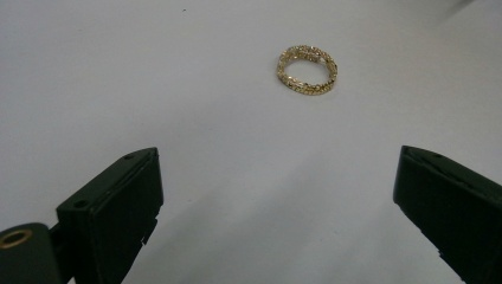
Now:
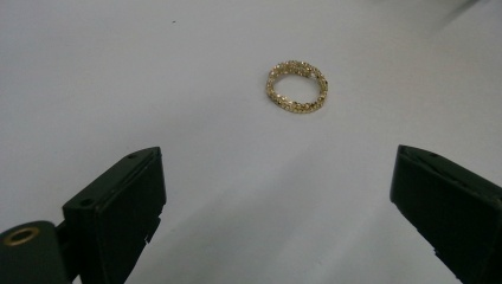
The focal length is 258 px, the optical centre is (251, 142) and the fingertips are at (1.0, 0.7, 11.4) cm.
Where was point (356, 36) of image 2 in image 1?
[363, 25]
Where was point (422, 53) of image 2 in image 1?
[427, 42]
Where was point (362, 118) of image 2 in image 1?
[372, 101]
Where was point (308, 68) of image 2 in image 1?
[317, 52]
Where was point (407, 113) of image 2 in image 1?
[416, 96]
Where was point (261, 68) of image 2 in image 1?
[271, 52]
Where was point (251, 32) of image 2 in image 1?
[260, 20]
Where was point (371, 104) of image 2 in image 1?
[380, 88]
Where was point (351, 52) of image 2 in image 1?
[358, 40]
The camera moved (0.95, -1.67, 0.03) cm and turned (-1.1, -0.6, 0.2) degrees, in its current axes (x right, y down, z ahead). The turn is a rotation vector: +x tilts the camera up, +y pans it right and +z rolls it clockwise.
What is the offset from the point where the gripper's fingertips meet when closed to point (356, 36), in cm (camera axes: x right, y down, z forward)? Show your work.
Same point in image 1: (363, 25)
Lens distortion: small
Without the rotation = (363, 25) rotated by (1.1, 0.6, -0.2) degrees = (367, 18)
Disparity in y = 18 - 36 = -18 px
Pixels from centre = 18 - 142 = -124 px
Depth = (focal length · move down - pixels from centre · move ahead) / disparity = (258 · (-1.67) - (-124) · 0.03) / (-18) = (-430.86 - (-3.72)) / (-18) = -427.14 / (-18) = 23.7 cm
Right of the camera ≈ 9.8 cm
Down from the camera ≈ -9.9 cm
Offset = (right, down, depth) - fingertips = (9.8, -9.9, 23.7) - (1.0, 0.7, 11.4) = (8.8, -10.6, 12.3) cm
Between the fingers? no
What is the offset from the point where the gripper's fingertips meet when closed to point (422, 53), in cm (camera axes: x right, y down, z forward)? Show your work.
Same point in image 1: (427, 42)
Lens distortion: small
Without the rotation = (427, 42) rotated by (1.1, 0.6, -0.2) degrees = (432, 35)
Disparity in y = 35 - 53 = -18 px
Pixels from centre = 35 - 142 = -107 px
Depth = (focal length · move down - pixels from centre · move ahead) / disparity = (258 · (-1.67) - (-107) · 0.03) / (-18) = (-430.86 - (-3.21)) / (-18) = -427.65 / (-18) = 23.8 cm
Right of the camera ≈ 16.0 cm
Down from the camera ≈ -8.3 cm
Offset = (right, down, depth) - fingertips = (16.0, -8.3, 23.8) - (1.0, 0.7, 11.4) = (15.0, -9.0, 12.4) cm
Between the fingers? no
